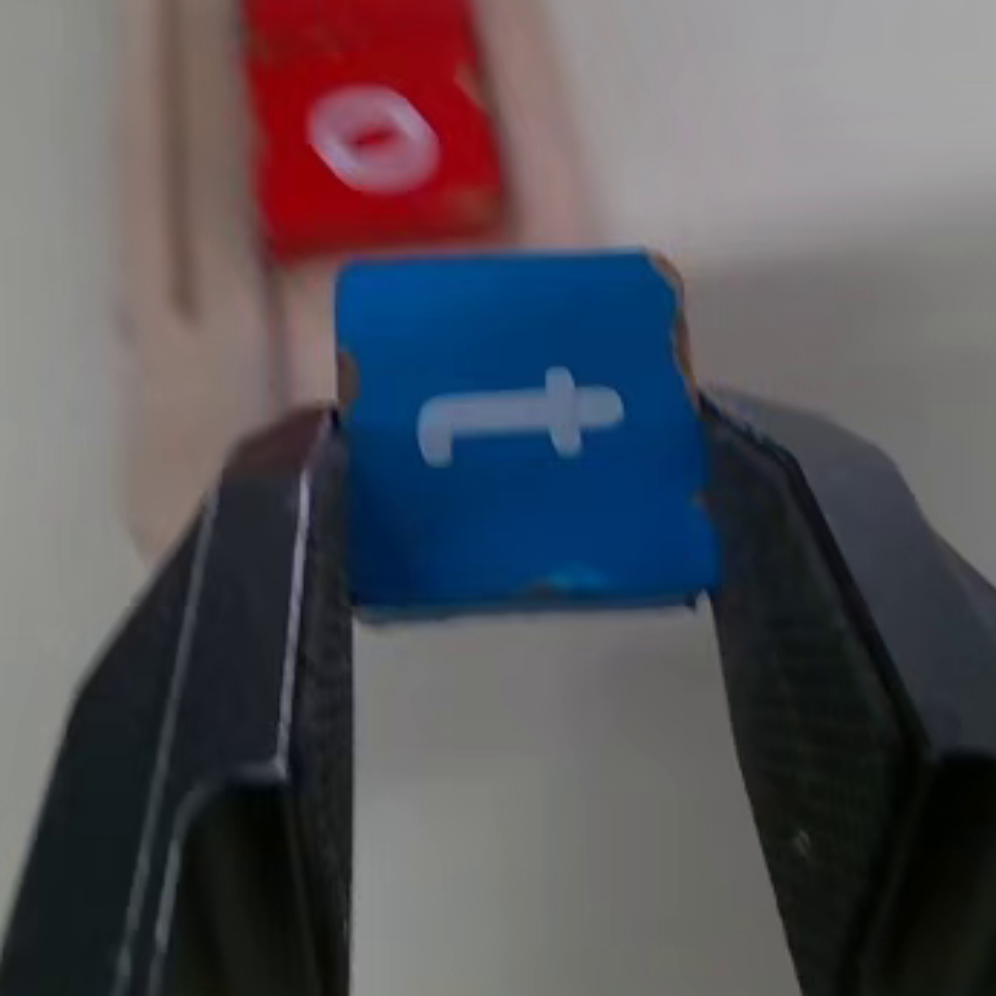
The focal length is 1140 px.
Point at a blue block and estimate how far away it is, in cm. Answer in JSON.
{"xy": [518, 388], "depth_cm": 9.6}
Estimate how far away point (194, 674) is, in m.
0.065
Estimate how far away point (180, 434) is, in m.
0.132
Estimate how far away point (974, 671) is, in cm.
6.1
